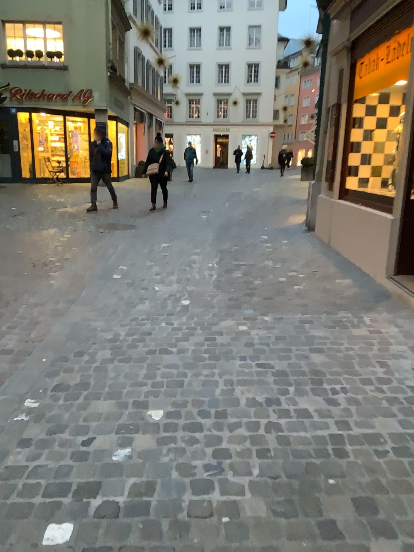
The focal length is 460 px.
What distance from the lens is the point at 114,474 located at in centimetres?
186

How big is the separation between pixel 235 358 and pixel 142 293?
1.50 metres

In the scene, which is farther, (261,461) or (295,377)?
(295,377)

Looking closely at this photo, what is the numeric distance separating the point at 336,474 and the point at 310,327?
1549mm

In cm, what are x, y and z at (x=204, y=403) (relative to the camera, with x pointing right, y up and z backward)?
(-1, -69, -237)

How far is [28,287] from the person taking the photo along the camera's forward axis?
13.8ft

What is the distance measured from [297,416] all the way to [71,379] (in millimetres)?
1278

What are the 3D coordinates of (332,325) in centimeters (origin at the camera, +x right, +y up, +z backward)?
(92, -41, -336)

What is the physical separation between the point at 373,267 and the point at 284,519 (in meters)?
3.36

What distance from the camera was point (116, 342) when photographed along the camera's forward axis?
3107 mm

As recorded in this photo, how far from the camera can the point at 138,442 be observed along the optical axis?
6.76ft

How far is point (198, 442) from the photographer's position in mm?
2055

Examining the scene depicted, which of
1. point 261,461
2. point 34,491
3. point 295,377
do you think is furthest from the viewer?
point 295,377

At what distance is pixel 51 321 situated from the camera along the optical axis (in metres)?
3.46

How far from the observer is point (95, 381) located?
2.59m

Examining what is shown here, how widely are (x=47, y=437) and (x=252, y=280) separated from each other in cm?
276

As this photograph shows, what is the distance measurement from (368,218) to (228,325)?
84.4 inches

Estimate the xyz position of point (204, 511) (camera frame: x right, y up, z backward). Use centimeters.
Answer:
(0, -88, -167)

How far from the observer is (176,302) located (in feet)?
12.8

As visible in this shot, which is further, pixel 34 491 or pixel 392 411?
pixel 392 411

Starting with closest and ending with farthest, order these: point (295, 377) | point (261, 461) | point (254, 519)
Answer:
1. point (254, 519)
2. point (261, 461)
3. point (295, 377)

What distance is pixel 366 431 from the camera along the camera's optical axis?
2.12 meters
